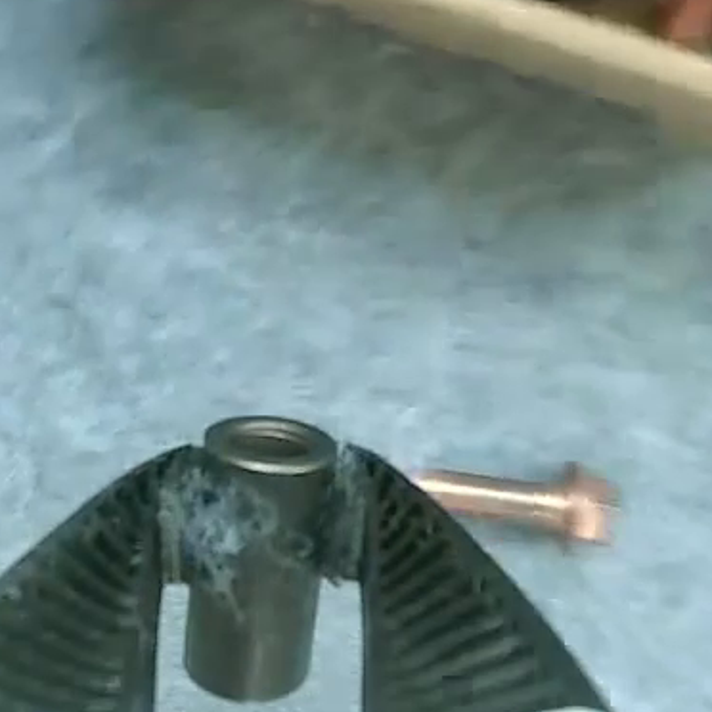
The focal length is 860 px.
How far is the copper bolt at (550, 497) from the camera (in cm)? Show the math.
Real size: about 4.0 cm
Opposite edges: (443, 471), (614, 513)
Size in pixels = sqrt((614 - 443)^2 + (513 - 471)^2) = 176 px
Depth = focal length * real size / size in pixels = 860 * 4.0 / 176 = 19.5 cm
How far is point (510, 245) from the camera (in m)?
0.19
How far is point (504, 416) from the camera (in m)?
0.20
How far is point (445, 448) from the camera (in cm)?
20.3
